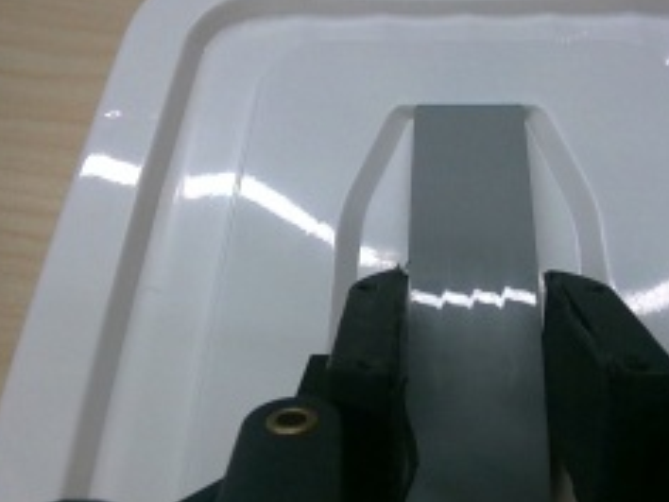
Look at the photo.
Pixel (534, 364) — depth? 9.7cm.
I'd like the distance from the camera to pixel (276, 475). That's 6.1cm.
In terms of distance from the camera, by what margin does pixel (26, 29) exceed pixel (616, 327)? by 14.9cm
